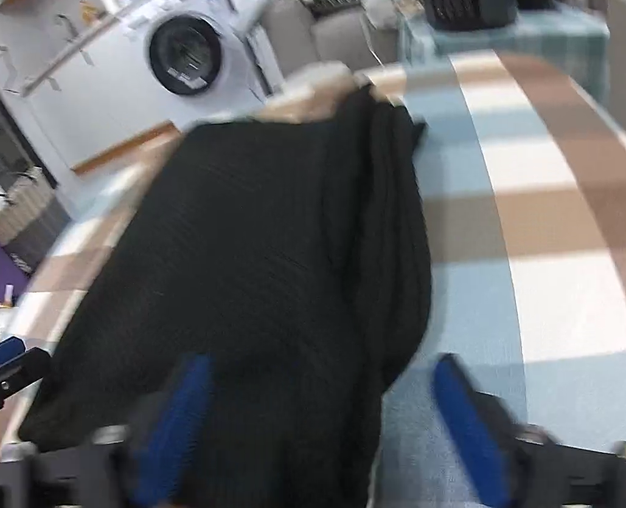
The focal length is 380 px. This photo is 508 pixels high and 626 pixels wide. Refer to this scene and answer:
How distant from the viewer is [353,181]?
0.23m

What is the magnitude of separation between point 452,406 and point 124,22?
8.109 ft

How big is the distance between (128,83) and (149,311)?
2528 millimetres

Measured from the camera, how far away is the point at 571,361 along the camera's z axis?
0.468 feet

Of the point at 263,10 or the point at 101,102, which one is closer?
the point at 263,10

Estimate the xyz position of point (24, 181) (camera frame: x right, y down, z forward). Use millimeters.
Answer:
(-1232, -320, 1216)

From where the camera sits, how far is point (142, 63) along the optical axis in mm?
1996

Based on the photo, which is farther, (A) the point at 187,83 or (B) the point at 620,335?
(A) the point at 187,83

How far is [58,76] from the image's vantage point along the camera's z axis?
84.84 inches

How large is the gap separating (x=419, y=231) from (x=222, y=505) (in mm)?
175

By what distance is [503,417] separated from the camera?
7.8 cm

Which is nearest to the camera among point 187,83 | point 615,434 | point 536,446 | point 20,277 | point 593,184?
point 536,446

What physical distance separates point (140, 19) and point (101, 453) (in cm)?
237.6

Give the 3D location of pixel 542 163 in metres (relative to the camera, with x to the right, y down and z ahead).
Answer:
(0.178, -0.072, 0.244)

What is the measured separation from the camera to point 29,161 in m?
2.56

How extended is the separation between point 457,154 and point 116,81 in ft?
8.56

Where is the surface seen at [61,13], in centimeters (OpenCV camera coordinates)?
(-229.2, -221.4, 227.1)

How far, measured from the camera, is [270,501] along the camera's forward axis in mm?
125

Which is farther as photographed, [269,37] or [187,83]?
[187,83]

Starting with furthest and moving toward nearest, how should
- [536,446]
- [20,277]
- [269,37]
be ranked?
[269,37], [20,277], [536,446]

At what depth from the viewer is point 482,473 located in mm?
71

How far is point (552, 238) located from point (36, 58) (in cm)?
400.2

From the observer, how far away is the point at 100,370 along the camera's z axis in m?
0.21
